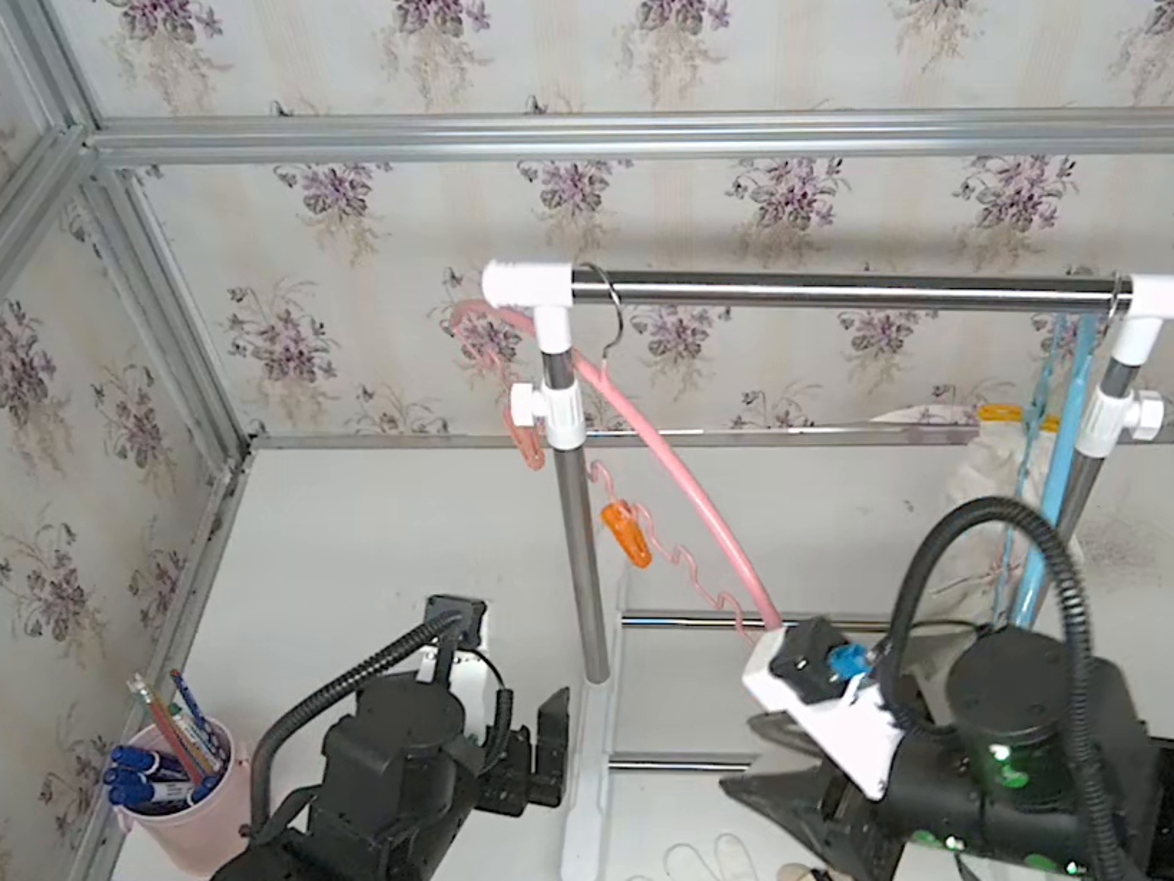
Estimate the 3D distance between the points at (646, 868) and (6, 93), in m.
0.850
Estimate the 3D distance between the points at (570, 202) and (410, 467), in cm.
38.9
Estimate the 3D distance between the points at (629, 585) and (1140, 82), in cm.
68.2
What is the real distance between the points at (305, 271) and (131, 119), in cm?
21.0
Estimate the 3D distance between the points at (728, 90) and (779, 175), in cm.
11.1
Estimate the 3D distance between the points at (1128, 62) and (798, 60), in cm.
30.3
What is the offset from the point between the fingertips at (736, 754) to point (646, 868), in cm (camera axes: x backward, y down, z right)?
-30.5, 16.2, -6.8
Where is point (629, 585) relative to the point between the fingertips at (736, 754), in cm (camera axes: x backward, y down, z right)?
-47.4, -7.5, -9.5
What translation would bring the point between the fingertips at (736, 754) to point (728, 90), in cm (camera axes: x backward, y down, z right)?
-36.7, -53.6, 0.4
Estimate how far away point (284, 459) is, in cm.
124.5
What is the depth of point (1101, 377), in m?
0.679
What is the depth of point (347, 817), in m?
0.538
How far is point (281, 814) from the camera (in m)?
0.564
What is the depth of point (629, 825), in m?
0.923
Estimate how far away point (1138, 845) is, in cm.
45.2
